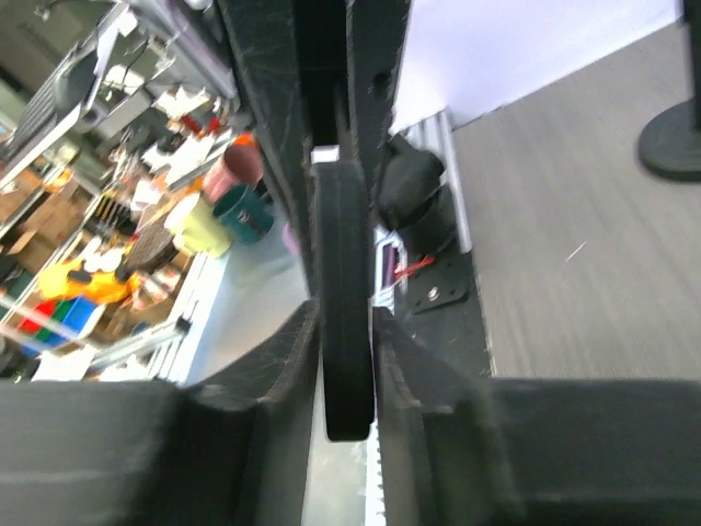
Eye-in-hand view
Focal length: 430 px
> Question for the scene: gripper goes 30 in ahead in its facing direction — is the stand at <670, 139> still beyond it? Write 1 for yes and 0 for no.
0
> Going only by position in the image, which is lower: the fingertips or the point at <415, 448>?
the point at <415, 448>
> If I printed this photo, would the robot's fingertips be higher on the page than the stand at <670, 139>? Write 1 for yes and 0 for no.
0
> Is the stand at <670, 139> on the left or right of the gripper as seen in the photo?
right
